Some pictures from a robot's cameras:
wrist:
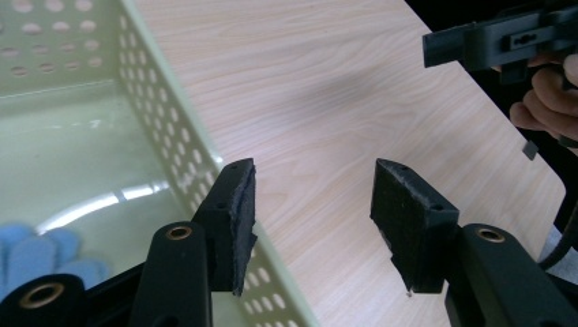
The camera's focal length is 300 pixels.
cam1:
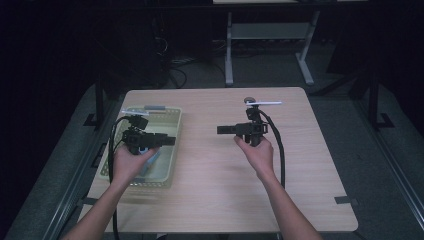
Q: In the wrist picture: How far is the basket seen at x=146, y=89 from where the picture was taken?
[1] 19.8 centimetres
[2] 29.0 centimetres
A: 1
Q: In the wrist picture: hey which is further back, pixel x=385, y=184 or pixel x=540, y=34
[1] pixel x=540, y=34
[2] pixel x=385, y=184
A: 1
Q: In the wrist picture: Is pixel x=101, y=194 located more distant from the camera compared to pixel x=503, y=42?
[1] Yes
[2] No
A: 1
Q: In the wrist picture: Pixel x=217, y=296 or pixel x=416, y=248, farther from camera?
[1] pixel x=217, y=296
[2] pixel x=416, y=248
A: 1
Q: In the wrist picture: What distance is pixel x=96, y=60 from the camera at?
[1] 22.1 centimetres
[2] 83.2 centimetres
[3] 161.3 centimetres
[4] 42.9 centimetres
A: 1
